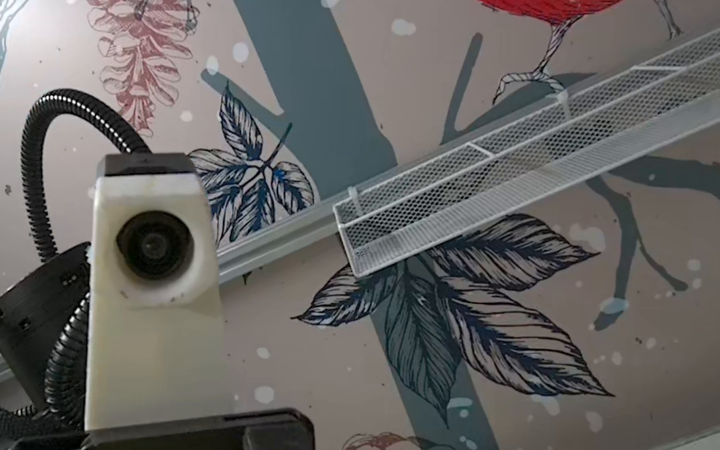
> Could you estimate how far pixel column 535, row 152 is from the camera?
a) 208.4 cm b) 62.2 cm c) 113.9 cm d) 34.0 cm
b
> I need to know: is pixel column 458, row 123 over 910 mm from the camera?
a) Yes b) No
b
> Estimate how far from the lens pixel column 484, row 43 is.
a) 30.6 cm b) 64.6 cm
b
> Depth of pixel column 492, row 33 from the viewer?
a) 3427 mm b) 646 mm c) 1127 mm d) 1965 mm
b
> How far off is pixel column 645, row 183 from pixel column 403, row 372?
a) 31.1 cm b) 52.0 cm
a
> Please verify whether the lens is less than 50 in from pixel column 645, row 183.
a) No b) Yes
b
